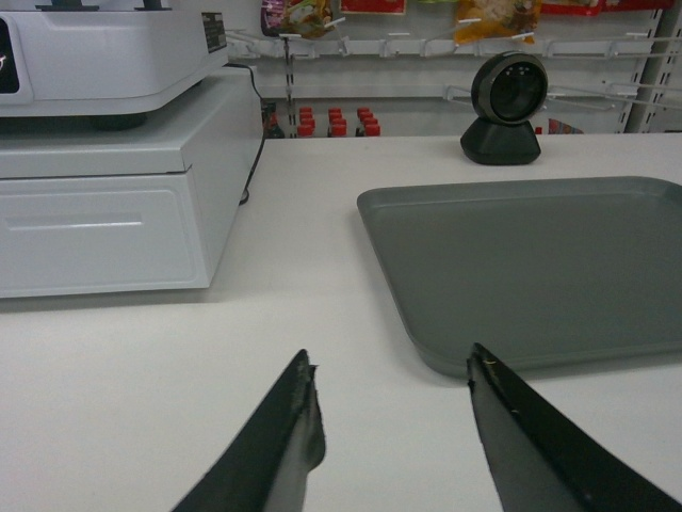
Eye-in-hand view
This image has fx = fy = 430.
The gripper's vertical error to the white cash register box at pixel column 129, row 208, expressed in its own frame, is 0.03 meters down.
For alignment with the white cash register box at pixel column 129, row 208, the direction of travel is left.
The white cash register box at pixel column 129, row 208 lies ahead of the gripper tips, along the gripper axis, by 0.17 meters.
